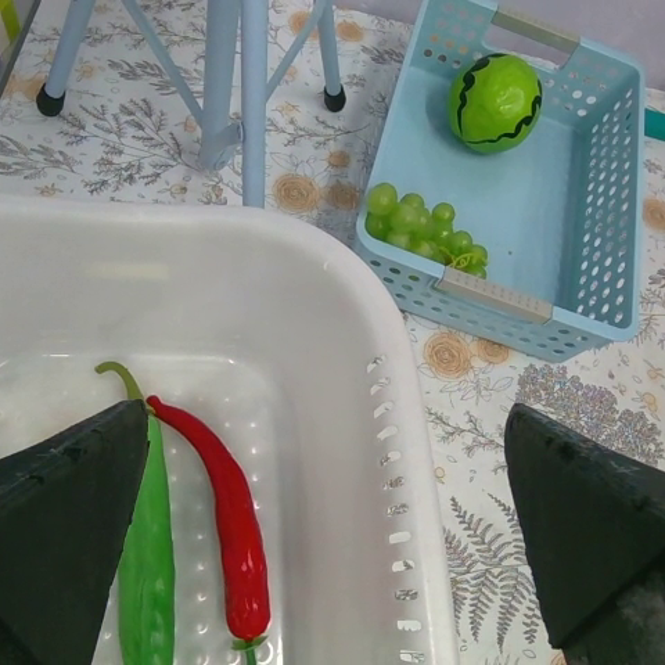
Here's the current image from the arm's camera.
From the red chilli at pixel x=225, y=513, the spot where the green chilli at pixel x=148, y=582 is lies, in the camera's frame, 4 cm left, 3 cm down and 3 cm back.
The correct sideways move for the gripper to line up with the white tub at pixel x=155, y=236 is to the left.
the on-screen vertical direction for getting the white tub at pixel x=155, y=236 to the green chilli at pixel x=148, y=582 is down
